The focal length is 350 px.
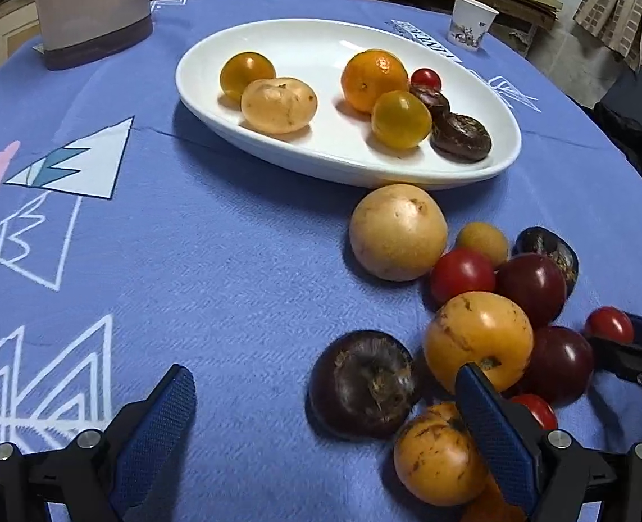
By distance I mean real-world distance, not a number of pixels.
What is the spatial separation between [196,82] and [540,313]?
244 millimetres

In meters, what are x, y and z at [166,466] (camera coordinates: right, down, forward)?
(-0.057, 0.074, 0.101)

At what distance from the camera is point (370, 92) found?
207mm

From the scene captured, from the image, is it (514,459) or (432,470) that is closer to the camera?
(514,459)

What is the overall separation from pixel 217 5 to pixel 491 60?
1.421 ft

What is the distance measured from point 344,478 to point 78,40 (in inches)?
18.52

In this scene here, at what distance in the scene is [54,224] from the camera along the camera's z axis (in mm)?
155

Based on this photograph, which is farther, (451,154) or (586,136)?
(586,136)

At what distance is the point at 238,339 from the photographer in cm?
13.6

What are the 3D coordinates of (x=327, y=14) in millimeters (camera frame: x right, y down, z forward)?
(8, -371, 425)

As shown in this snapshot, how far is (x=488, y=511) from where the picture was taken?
8.3 cm

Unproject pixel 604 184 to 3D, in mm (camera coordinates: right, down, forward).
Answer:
(303, -85, 272)

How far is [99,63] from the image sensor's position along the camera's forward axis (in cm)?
28.4

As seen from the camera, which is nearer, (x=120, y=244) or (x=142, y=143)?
(x=120, y=244)

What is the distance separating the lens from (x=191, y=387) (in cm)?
11.1

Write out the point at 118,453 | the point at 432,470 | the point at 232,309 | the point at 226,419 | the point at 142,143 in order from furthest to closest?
the point at 142,143 → the point at 232,309 → the point at 226,419 → the point at 432,470 → the point at 118,453

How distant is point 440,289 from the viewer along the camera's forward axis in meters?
0.14

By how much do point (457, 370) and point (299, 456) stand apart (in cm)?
6.5

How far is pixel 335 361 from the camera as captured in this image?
115mm

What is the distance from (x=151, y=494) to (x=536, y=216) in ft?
0.90

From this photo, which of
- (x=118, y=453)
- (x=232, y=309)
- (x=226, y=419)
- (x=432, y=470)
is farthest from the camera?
(x=232, y=309)

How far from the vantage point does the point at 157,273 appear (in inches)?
5.82

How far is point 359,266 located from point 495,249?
0.07 m
